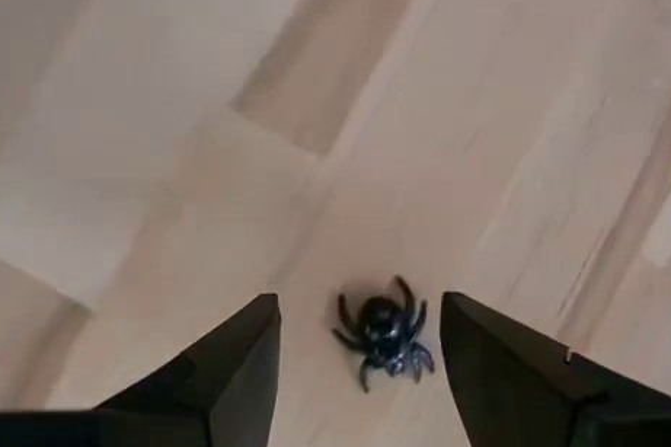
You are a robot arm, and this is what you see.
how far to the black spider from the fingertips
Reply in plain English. Close to 2.8 centimeters.
